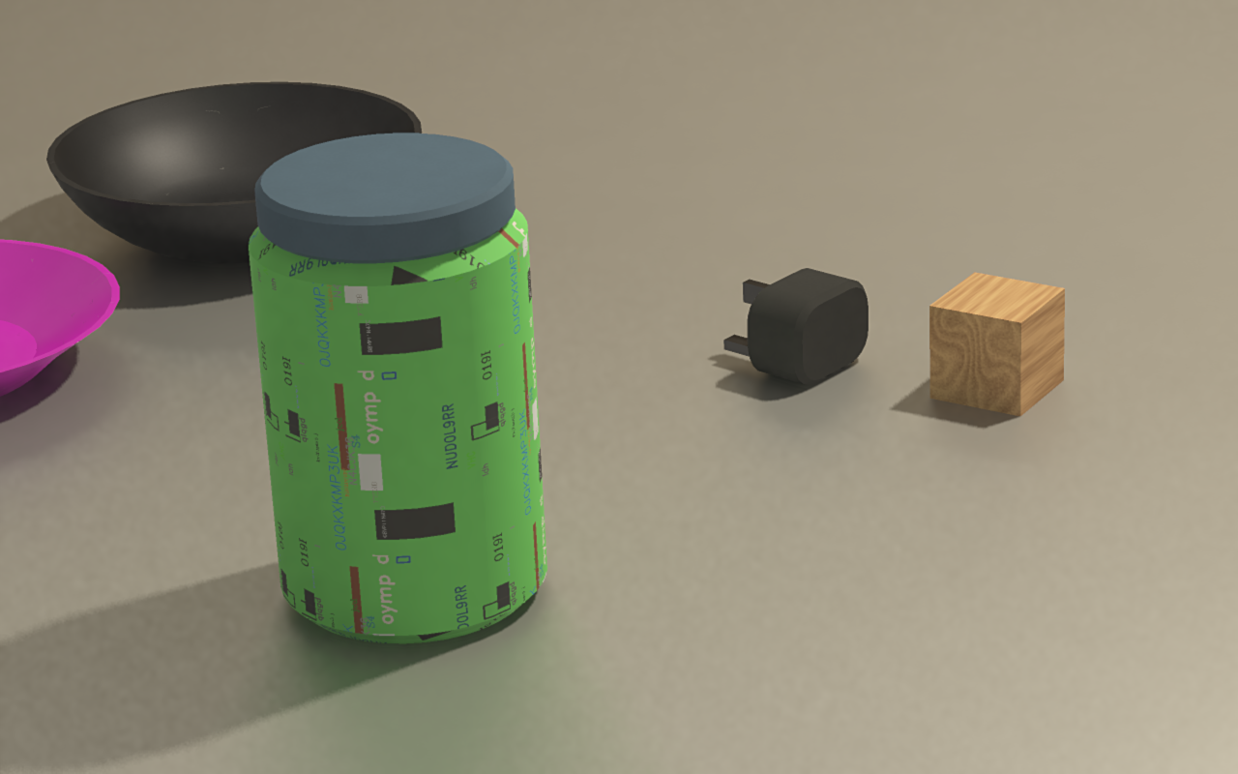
Prompt: what is distance between point x=169, y=251 and the bowl located at x=204, y=159
Use a full sentence.
Response: The distance from point x=169, y=251 to the bowl located at x=204, y=159 is 10.5 cm.

Prompt: How far from the jar located at x=398, y=386 is the cube located at x=996, y=343? Use a full sentence.
Response: The cube located at x=996, y=343 and the jar located at x=398, y=386 sit about 26.6 cm from each other.

Prompt: Please tell me whether the bowl located at x=204, y=159 or the charger located at x=803, y=325 is farther from the camera. Use a full sentence.
Response: As for the bowl located at x=204, y=159 and the charger located at x=803, y=325, the farther away is the bowl.

